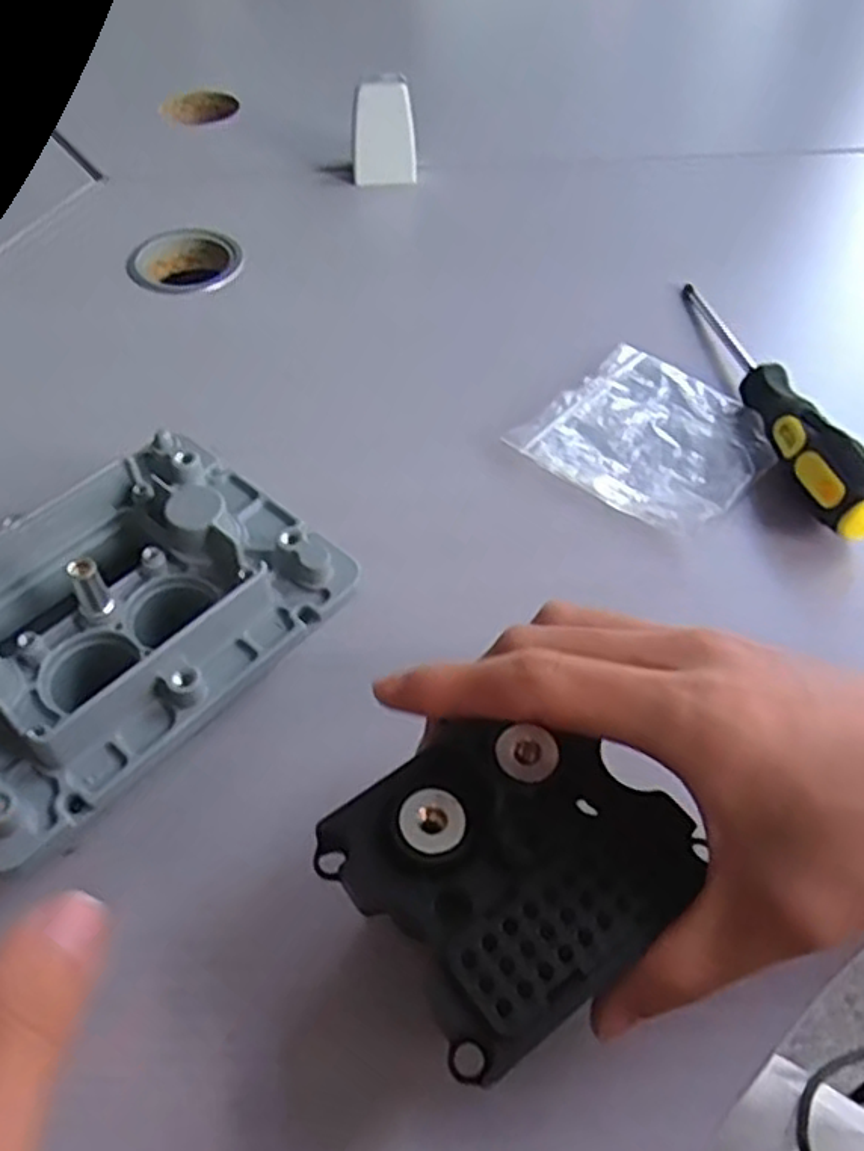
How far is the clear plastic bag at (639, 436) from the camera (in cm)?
41.5
